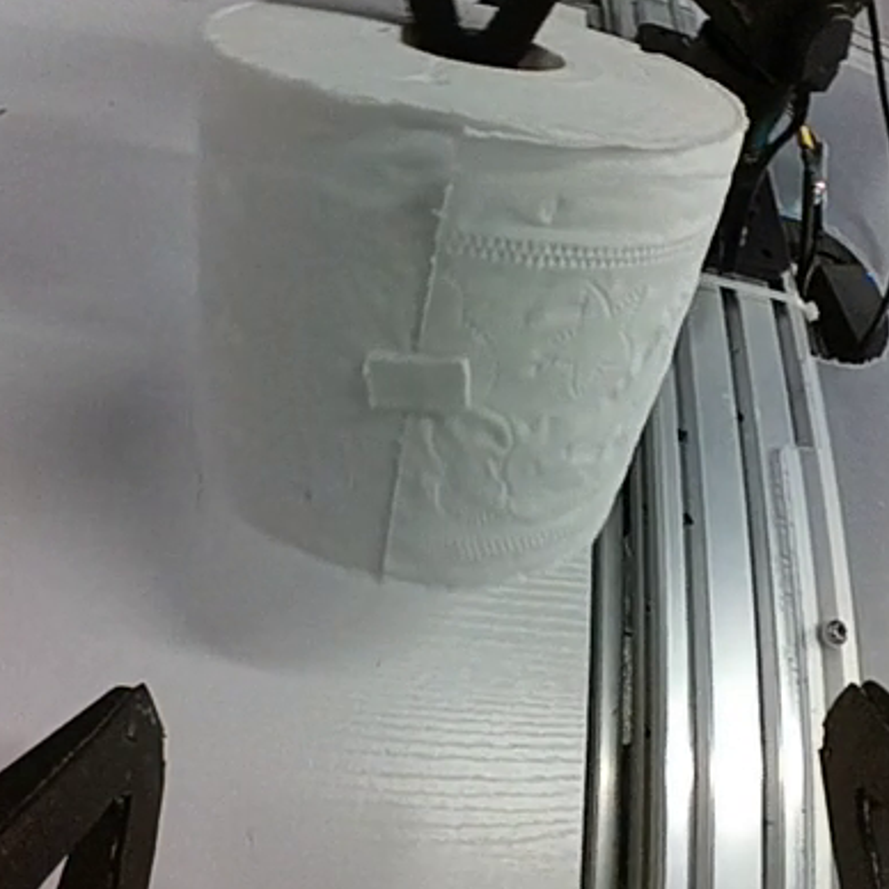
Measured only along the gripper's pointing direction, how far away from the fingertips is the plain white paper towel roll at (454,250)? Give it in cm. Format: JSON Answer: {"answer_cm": 5.5}
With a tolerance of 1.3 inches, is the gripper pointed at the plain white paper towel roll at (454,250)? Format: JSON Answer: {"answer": false}
